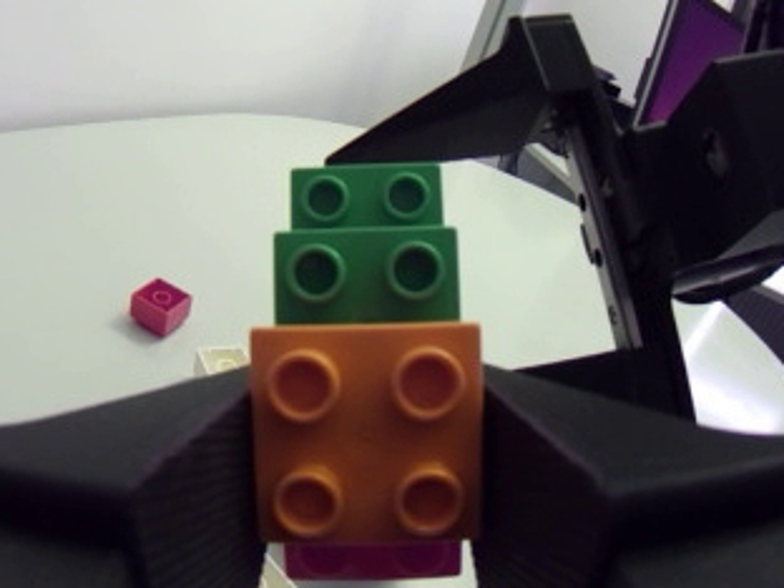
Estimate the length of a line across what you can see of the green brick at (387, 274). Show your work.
Real span ≈ 3.1 cm
Opposite edges: (274, 278), (457, 273)
Span in pixels = sqrt((457 - 274)^2 + (278 - 273)^2) = 183 px
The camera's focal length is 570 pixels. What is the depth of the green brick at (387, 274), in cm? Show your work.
Distance from the camera = focal length * real span / span in pixels = 570 * 3.1 / 183 = 9.7 cm
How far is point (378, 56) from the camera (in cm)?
113.0
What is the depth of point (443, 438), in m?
0.08
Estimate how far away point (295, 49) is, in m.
0.93
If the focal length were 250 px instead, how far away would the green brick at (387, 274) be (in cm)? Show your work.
Distance from the camera = focal length * real span / span in pixels = 250 * 3.1 / 183 = 4.2 cm
